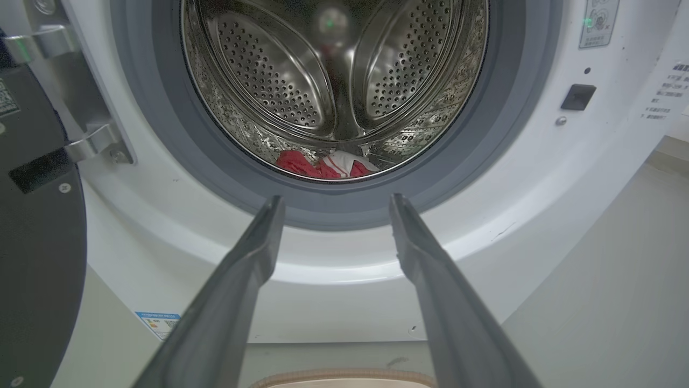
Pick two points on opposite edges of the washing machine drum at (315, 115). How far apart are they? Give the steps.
Physical size ≈ 33.3 cm
Endpoints: (145, 115), (528, 115)
Size in pixels = 528 - 145 = 383 px
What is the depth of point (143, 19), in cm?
18.0
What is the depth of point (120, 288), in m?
0.350
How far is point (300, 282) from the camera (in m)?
0.348
